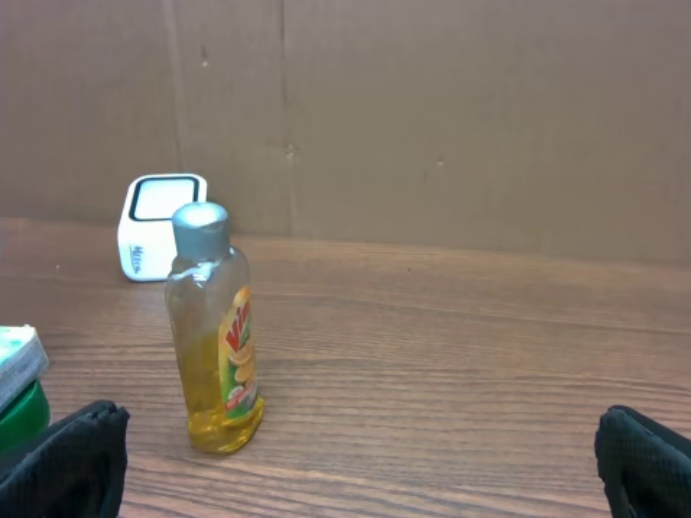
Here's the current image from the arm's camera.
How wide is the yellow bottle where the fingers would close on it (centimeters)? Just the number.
4.8
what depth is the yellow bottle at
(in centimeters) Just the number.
28.3
